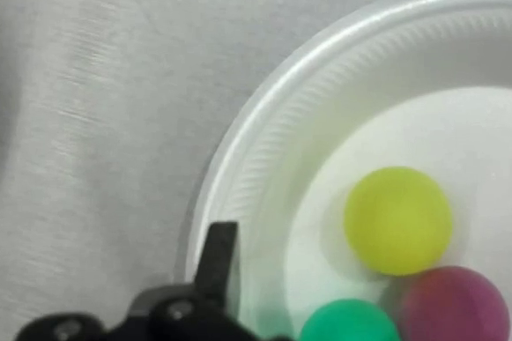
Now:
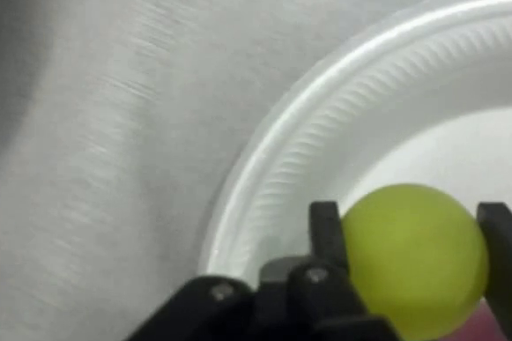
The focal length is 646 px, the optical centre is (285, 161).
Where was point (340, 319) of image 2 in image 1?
on the gripper
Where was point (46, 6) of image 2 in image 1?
[7, 58]
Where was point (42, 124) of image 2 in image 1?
[24, 166]
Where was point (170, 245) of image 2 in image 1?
[158, 256]
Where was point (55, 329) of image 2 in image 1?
out of view
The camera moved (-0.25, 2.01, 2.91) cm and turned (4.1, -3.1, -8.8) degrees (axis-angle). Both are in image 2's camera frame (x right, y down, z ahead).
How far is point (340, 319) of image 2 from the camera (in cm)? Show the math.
In image 1: it moves with the camera, so can't triangulate
Depth by eye ≈ 10.4 cm
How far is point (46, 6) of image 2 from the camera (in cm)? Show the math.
In image 1: (7, 58)
Lens distortion: small
Without the rotation = (7, 58) rotated by (-4.1, 3.1, 8.8) degrees = (65, 69)
Parallax in y = 69 − 6 = 63 px
Pixels from centre = 69 − 161 = -92 px
Depth = (focal length × move down − pixels from centre × move ahead) / parallax = (646 × 2.01 − (-92) × 2.91) / 63 = (1298.46 − (-267.72)) / 63 = 1566.18 / 63 = 24.9 cm
